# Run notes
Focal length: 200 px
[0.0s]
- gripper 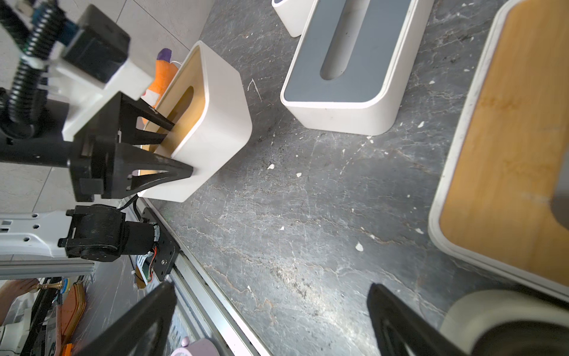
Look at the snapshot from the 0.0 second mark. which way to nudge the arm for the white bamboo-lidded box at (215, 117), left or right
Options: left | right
left
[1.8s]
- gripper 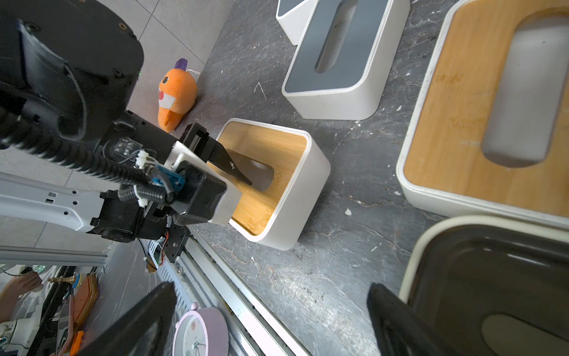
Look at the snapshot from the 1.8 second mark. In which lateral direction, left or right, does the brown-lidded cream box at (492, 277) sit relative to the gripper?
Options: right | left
right
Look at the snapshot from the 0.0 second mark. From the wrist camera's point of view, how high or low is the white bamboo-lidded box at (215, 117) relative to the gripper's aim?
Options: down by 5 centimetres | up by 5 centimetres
up by 5 centimetres
